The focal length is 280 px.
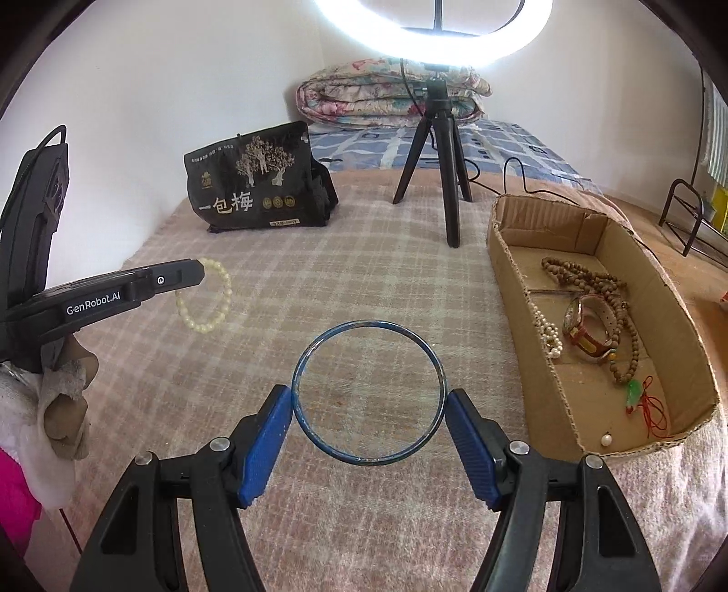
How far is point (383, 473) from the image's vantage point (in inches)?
6.07

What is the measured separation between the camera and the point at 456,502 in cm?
13.5

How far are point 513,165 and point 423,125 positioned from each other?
0.41 metres

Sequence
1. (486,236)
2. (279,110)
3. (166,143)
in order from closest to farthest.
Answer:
1. (486,236)
2. (166,143)
3. (279,110)

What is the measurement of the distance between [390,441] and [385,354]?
6.9cm

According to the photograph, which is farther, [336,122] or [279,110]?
[336,122]

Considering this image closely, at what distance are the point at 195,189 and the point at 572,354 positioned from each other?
21.00 inches

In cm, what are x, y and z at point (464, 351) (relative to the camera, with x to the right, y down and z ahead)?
(7.6, 2.7, 20.6)

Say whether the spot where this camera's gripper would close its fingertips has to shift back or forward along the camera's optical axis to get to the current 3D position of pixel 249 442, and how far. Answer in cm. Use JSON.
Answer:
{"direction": "back", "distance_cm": 5.6}

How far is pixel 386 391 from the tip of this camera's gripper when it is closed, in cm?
6.7

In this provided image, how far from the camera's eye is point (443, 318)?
0.761 ft

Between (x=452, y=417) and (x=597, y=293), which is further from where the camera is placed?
(x=597, y=293)

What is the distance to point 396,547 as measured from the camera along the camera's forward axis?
121 millimetres

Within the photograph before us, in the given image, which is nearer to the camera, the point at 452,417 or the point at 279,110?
the point at 452,417

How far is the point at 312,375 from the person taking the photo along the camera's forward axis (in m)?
0.21

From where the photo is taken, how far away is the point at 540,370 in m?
0.13

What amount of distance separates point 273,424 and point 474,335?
17.6 centimetres

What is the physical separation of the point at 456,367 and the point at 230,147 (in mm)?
393

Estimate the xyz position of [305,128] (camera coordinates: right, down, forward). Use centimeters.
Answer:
(-7.2, -22.7, 27.6)

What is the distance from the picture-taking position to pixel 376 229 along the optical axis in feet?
1.12

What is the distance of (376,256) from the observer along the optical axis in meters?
0.30

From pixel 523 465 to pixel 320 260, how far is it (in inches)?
11.23

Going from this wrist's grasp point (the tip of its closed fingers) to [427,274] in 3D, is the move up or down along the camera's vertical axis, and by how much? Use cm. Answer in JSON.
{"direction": "up", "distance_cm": 7.9}

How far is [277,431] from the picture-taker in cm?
9.2

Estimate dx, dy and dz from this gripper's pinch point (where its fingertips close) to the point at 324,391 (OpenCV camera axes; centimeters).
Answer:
(-3.2, 1.8, 6.9)

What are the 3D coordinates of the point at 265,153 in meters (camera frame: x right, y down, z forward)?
(-0.132, -0.215, 0.306)

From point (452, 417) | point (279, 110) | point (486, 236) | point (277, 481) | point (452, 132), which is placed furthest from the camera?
point (279, 110)
